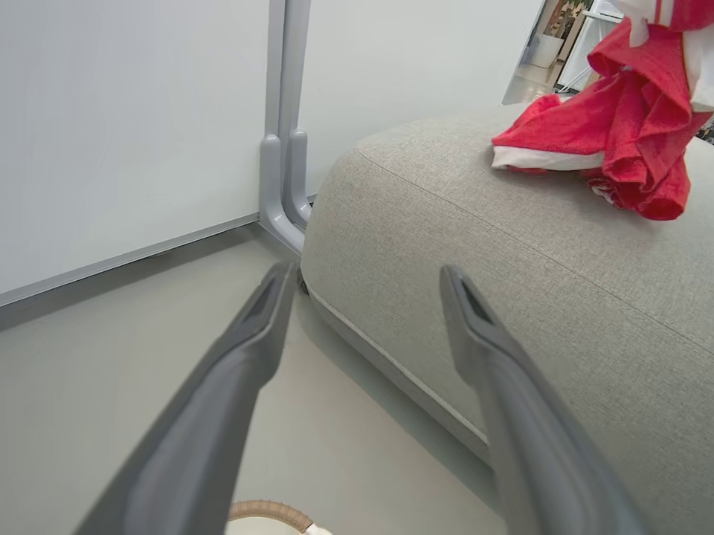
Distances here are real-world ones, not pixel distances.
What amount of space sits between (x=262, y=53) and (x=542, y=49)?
15.121 feet

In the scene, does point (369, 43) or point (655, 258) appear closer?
point (655, 258)

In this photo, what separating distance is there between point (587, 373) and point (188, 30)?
59.7 centimetres

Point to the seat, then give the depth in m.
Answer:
(549, 297), 0.319 m

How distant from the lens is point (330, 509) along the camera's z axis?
42.6 cm

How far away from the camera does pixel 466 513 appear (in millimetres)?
453

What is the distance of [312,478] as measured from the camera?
44.7 centimetres

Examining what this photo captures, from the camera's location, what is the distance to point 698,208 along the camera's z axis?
409 millimetres

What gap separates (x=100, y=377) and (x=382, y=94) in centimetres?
75.2

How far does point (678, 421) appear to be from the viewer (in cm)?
27.9

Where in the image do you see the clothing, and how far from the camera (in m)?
(623, 140), 0.303 m

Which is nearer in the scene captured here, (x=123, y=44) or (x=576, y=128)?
(x=576, y=128)

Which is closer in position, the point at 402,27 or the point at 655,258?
the point at 655,258

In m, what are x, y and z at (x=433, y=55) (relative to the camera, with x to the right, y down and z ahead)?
(0.189, -0.518, 0.859)

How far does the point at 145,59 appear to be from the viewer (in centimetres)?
43.9

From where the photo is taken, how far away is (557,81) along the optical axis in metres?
3.741

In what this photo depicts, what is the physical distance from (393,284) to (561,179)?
0.216 metres

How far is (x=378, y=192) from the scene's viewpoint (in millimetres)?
410

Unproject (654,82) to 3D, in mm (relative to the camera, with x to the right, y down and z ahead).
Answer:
(244, -152, 282)
